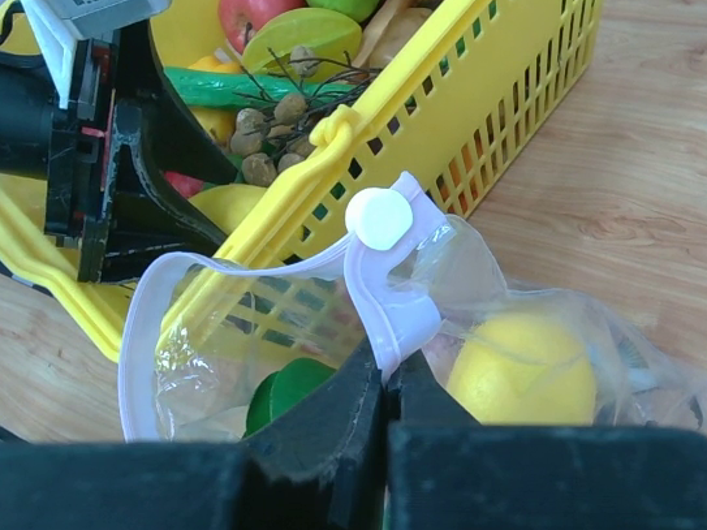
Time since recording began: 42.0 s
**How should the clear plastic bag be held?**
Gently, by its stiff rim.

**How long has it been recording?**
It has been recording for 42.0 s.

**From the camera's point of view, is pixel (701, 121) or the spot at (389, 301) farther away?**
pixel (701, 121)

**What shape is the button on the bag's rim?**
The button is round.

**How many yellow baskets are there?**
There is one yellow basket.

